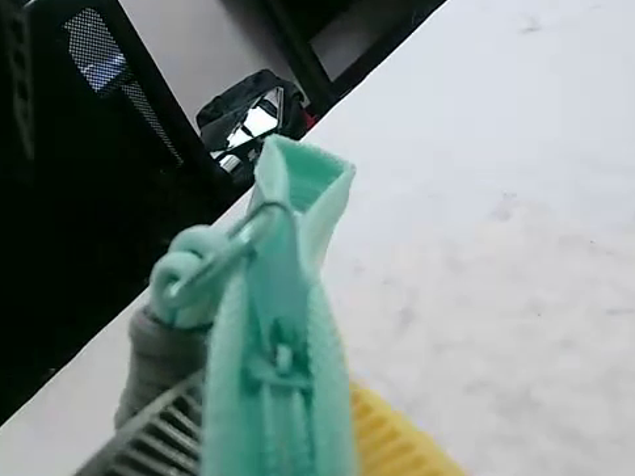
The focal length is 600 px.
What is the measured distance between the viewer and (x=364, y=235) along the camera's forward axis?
339mm

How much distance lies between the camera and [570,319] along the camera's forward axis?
24.0 cm

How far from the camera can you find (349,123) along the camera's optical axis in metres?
0.443

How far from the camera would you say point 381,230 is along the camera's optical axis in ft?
1.100

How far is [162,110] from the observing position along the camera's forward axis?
77.3cm

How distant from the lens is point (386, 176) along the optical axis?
37.2 cm

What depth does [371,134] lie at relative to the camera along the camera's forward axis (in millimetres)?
417

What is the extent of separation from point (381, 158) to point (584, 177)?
0.131m

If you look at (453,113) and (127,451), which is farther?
(453,113)

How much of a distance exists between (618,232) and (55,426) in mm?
318

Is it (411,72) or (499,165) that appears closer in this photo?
(499,165)

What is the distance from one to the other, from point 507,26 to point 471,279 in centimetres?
24.6

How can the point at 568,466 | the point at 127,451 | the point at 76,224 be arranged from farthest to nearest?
1. the point at 76,224
2. the point at 568,466
3. the point at 127,451

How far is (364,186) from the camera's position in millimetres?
374

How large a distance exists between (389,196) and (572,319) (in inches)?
5.58

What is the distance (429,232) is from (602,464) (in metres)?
0.147

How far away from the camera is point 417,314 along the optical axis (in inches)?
10.93

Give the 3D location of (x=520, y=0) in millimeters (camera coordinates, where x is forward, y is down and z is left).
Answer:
(463, -178, -152)

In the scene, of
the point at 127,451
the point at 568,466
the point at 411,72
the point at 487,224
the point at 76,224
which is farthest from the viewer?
the point at 76,224

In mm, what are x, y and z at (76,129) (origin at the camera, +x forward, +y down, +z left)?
(674, -123, 273)

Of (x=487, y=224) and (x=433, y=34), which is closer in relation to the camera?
(x=487, y=224)

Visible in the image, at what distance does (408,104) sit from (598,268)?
0.691 feet

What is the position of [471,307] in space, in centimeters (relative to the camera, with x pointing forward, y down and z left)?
(26.6, 3.1, -6.8)
